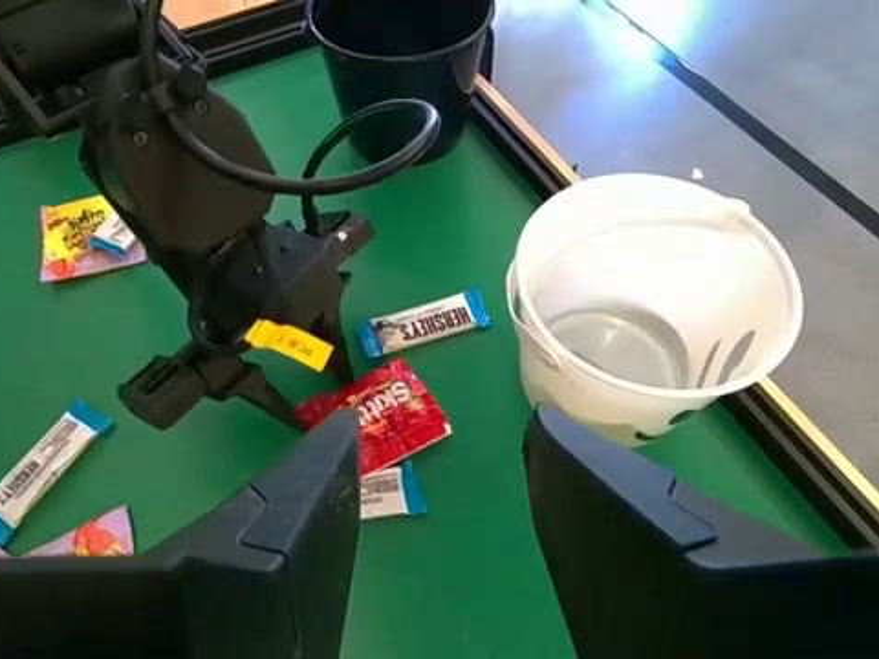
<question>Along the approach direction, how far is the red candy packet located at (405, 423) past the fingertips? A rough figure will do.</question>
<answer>25 centimeters</answer>
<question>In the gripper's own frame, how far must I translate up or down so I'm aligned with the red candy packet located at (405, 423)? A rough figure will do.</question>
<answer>14 centimeters down</answer>
